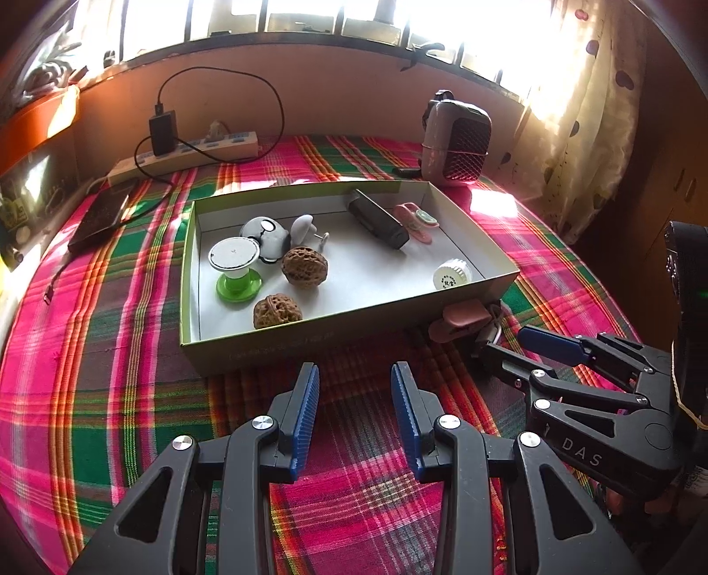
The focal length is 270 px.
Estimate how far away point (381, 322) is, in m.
0.159
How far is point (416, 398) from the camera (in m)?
0.091
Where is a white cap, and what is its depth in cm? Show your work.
Pixel: (452, 275)
Edge pixels: (432, 278), (470, 268)
Apparent size = sqrt((470 - 432)^2 + (278 - 268)^2) = 39 px
True size ≈ 3.0 cm
Distance from the camera = focal length * true size / apparent size = 270 * 3.0 / 39 = 20.8 cm
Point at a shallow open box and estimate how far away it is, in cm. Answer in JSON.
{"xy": [336, 332], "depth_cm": 14.9}
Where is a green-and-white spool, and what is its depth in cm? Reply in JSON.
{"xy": [235, 272], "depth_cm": 15.6}
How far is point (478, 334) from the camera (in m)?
0.186
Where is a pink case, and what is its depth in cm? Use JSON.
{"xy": [460, 315], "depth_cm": 16.7}
